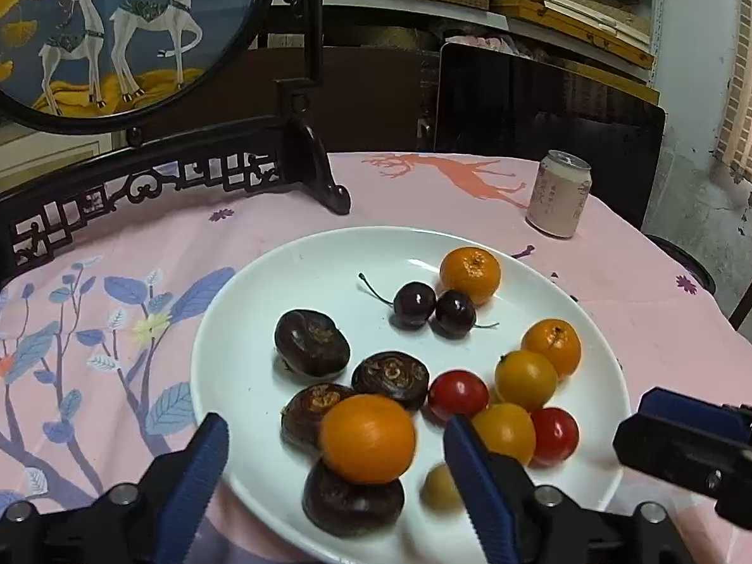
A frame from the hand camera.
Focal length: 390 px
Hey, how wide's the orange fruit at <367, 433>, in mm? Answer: Approximately 37 millimetres.
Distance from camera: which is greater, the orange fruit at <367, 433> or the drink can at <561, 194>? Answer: The drink can.
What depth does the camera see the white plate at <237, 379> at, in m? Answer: Approximately 0.206 metres.
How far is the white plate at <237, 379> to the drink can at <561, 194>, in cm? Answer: Approximately 37.3 centimetres.
